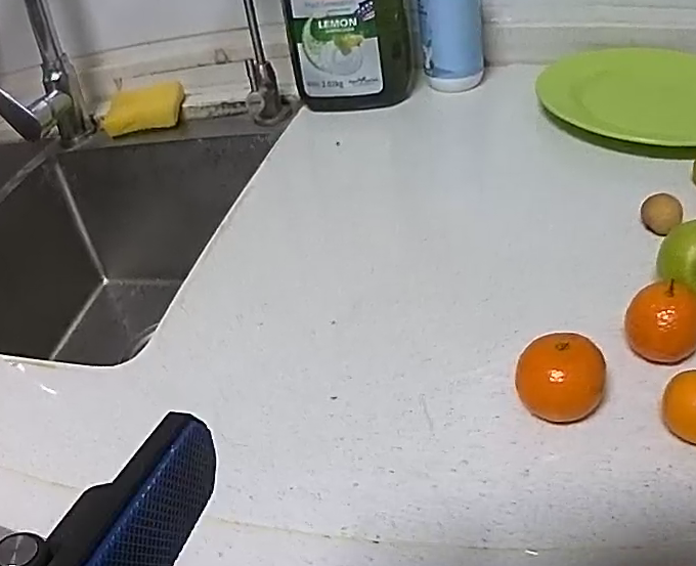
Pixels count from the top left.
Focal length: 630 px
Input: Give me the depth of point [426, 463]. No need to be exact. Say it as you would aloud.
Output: Two hundred seventy-four millimetres.
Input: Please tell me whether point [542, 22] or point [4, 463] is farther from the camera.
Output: Point [542, 22].
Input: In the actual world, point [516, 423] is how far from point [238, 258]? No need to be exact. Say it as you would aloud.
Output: Two hundred twenty-seven millimetres.
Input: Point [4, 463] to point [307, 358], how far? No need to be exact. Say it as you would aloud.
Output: One hundred ninety-two millimetres.
